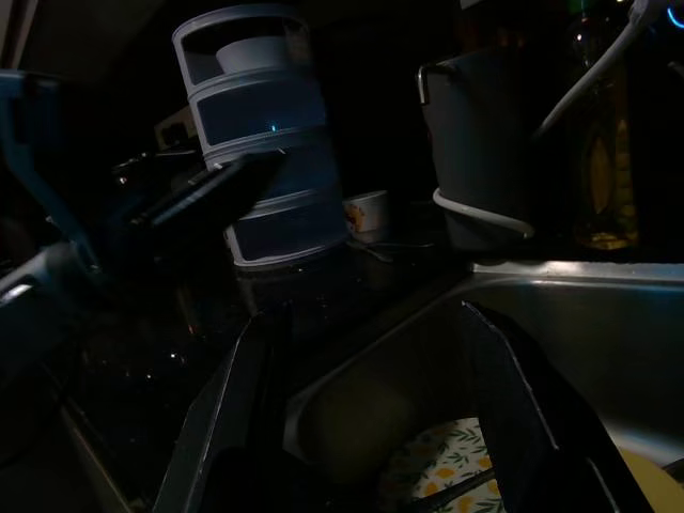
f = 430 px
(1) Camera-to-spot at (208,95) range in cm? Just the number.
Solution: 70.2
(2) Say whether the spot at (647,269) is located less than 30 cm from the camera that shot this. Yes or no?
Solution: No
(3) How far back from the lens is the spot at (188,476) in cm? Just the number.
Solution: 6.3
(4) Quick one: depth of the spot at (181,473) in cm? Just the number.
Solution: 6.4
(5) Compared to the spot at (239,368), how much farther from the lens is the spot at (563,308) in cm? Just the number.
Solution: 39.2
